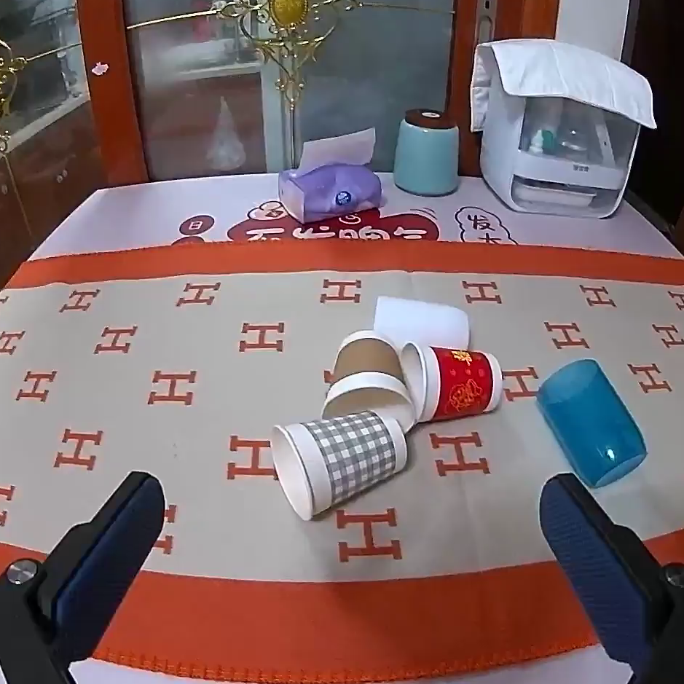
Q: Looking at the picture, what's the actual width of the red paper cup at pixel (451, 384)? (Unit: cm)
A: 5.6
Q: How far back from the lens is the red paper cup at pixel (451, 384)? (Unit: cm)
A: 35.0
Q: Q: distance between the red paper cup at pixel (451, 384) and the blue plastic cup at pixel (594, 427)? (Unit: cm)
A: 12.8
